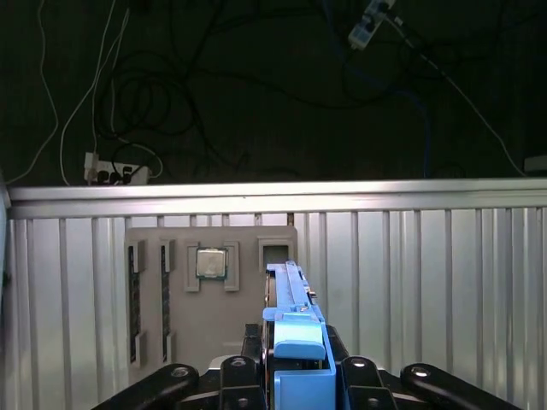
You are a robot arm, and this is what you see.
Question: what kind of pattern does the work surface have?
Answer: it has straight parallel grooves running along it, giving it a striped look.

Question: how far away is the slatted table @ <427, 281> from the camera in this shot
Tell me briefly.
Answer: I'd estimate 0.425 m.

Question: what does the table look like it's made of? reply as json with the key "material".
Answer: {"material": "aluminium"}

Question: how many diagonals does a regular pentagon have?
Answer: a regular pentagon has five diagonals.

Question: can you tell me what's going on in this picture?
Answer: a blue and black gripper reaches over a silvery table toward a grey fixture holding a small square piece, with loose cables and power strips on the dark floor behind.

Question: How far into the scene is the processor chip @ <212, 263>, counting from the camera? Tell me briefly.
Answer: Depth: 0.396 m.

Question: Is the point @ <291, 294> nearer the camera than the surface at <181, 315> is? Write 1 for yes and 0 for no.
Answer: 1

